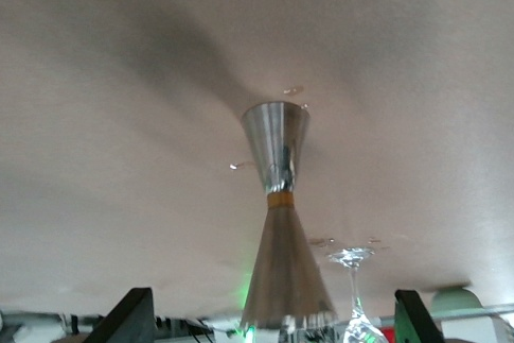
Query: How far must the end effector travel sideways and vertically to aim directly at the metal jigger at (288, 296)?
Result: Right by 0.5 centimetres, then up by 0.1 centimetres.
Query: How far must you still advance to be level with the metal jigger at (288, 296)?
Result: 1.2 centimetres.
